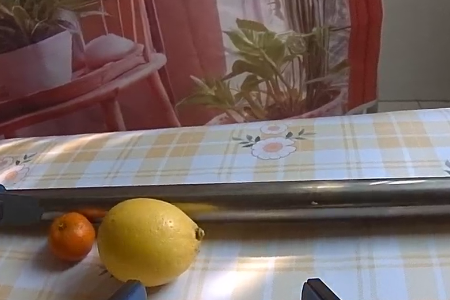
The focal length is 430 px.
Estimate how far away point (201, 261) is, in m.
0.28
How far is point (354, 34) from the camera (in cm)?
83.3
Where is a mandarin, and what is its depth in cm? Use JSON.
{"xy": [71, 236], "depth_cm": 28.3}
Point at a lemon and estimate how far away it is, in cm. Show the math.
Pixel: (151, 241)
Endpoints: (99, 226), (195, 258)
Apparent size = √((195 - 99)² + (258 - 226)²) = 101 px
True size ≈ 6.0 cm
Depth = focal length · true size / apparent size = 430 · 6.0 / 101 = 25.5 cm
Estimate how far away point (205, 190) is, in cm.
28.9
